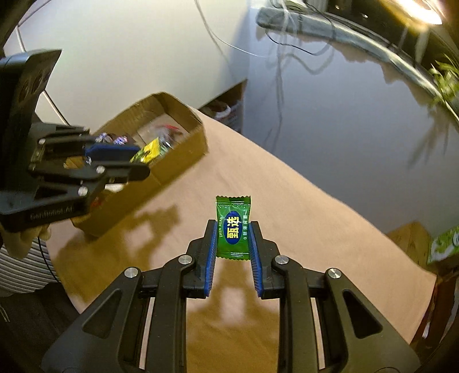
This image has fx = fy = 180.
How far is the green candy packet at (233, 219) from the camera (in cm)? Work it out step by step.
True size ≈ 4.5 cm
Endpoints: (233, 197), (233, 259)
Size in pixels = 259 - 197 = 62 px
Distance = focal length * true size / size in pixels = 180 * 4.5 / 62 = 13.1 cm
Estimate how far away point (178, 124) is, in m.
0.339
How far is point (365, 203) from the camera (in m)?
0.612
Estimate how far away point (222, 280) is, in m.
0.212
